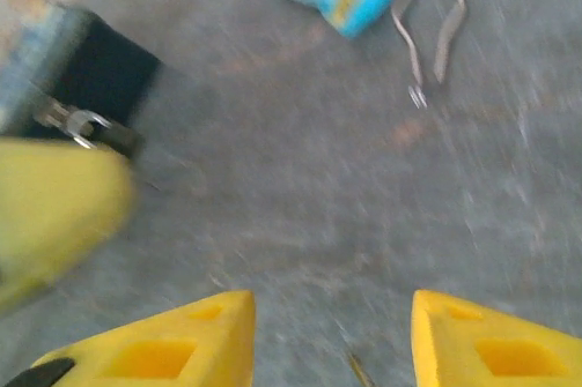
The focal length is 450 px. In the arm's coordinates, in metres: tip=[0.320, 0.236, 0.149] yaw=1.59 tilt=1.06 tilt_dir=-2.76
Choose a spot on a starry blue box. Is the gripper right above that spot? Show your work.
Starry blue box: at (63, 71)
Spot straight below the gripper: (496, 349)
Offset right in the image: about -0.276 m
Offset up in the image: about 0.201 m
Image right, in the arm's axes = (cos(yaw), sin(yaw)) = (cos(1.59), sin(1.59)) = (-0.019, 1.000)
Image up, in the arm's axes = (-sin(yaw), cos(yaw)) = (-1.000, -0.019)
Move = offset right * image right + offset up * image up = -0.276 * (-0.019, 1.000) + 0.201 * (-1.000, -0.019) = (-0.196, -0.280) m
Target = tip + move = (0.320, 0.236) + (-0.196, -0.280) = (0.124, -0.044) m
Distance to move = sqrt((-0.196)^2 + (-0.280)^2) = 0.342 m
Lined up (within 0.02 m)? 0.342 >= 0.02, so no
